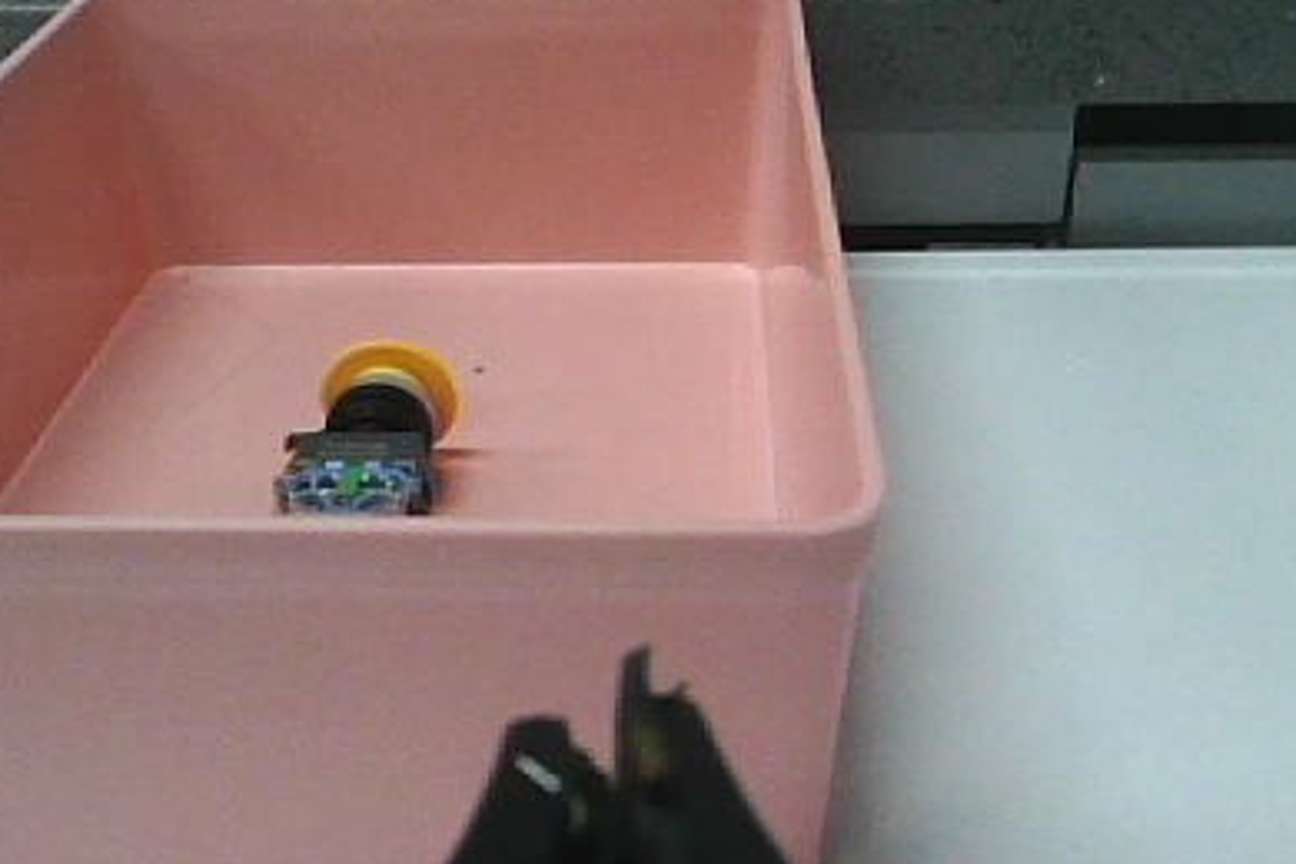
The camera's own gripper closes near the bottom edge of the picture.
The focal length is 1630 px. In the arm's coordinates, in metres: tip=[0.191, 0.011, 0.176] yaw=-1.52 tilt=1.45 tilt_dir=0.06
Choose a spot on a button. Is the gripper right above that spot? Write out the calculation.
Button: at (373, 427)
Spot straight below the gripper: below the picture
Gap right in the picture ≈ -0.068 m
Gap up in the picture ≈ 0.289 m
Picture right, in the arm's axes = (cos(yaw), sin(yaw)) = (cos(-1.52), sin(-1.52)) = (0.051, -0.999)
Picture up, in the arm's axes = (-sin(yaw), cos(yaw)) = (0.999, 0.051)
Move = gap right · picture right + gap up · picture up = -0.068 · (0.051, -0.999) + 0.289 · (0.999, 0.051) = (0.285, 0.083) m
Target = tip + move = (0.191, 0.011) + (0.285, 0.083) = (0.476, 0.094) m
Length of the move = √(0.285² + 0.083²) = 0.297 m
Lined up (within 0.02 m)? 0.297 ≥ 0.02, so no
